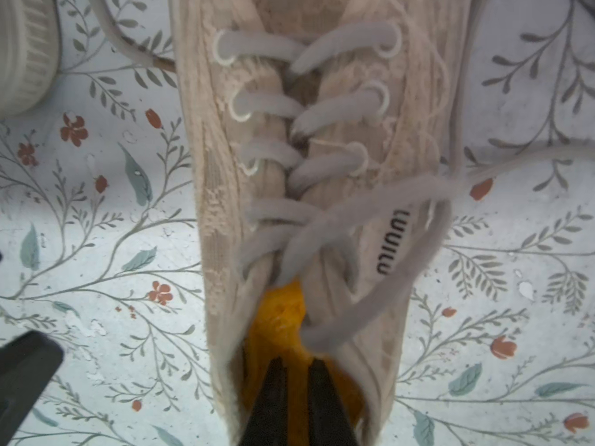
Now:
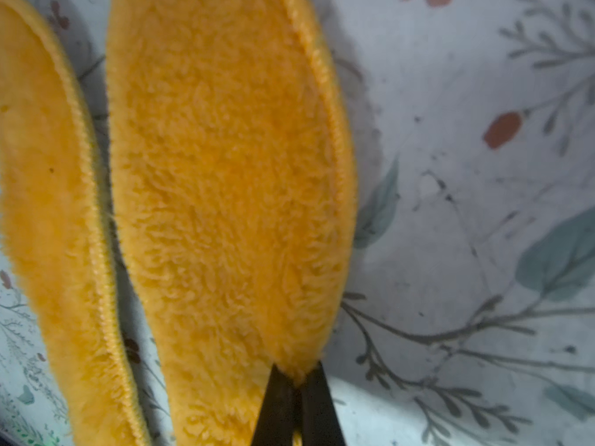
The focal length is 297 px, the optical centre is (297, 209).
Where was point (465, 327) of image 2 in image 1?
[20, 287]
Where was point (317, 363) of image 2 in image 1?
moved
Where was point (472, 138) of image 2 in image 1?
out of view
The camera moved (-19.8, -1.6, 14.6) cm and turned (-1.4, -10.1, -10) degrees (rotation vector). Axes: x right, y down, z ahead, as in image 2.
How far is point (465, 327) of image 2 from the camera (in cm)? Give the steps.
In image 1: (20, 287)
Lens distortion: small, but non-square pixels can throw off triangulation
Depth by eye ≈ 8.1 cm
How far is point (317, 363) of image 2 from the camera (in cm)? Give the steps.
In image 1: it moved, so can't triangulate
Depth by eye ≈ 8.9 cm
